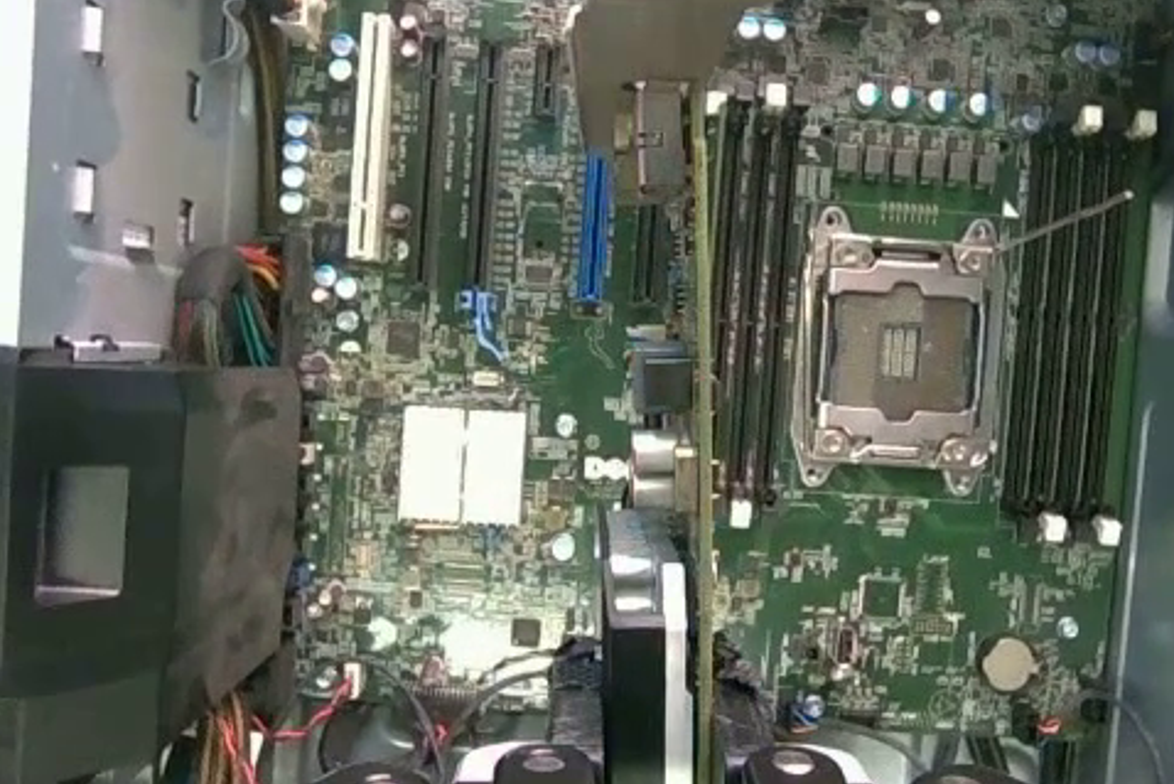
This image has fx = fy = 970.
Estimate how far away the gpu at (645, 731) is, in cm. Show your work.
Physical size ≈ 1.2 cm
Opposite edges: (602, 731), (691, 731)
Size in pixels = 691 - 602 = 89 px
Distance from the camera = focal length × physical size / size in pixels = 970 × 1.2 / 89 = 13.1 cm
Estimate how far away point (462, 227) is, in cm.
35.2
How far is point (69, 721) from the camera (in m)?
0.223
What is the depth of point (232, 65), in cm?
31.8
